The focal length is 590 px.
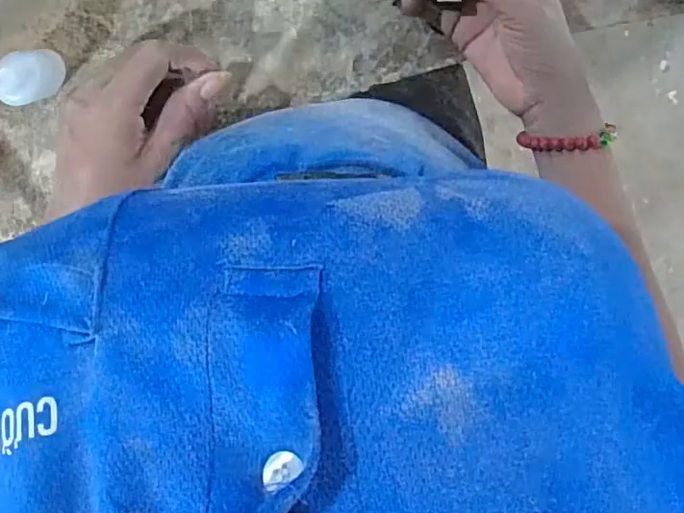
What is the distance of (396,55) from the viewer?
0.370m

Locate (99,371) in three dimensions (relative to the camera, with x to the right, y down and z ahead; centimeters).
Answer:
(-6.7, 3.0, 15.1)

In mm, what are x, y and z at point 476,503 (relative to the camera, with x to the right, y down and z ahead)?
(34, 61, 136)

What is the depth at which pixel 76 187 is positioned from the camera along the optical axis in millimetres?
321

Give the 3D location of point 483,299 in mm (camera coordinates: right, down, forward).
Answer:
(38, 11, 158)

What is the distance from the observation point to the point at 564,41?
31.3cm

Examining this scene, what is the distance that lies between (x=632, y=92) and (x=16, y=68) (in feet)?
4.740

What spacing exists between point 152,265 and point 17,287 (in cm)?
4.7

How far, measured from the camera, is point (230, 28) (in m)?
0.354

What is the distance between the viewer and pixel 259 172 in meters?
0.280

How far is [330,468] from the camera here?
0.459ft

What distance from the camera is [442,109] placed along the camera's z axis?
1.669 feet

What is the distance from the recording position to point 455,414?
0.478 ft

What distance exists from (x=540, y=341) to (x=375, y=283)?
48mm

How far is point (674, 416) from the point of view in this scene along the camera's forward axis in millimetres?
151
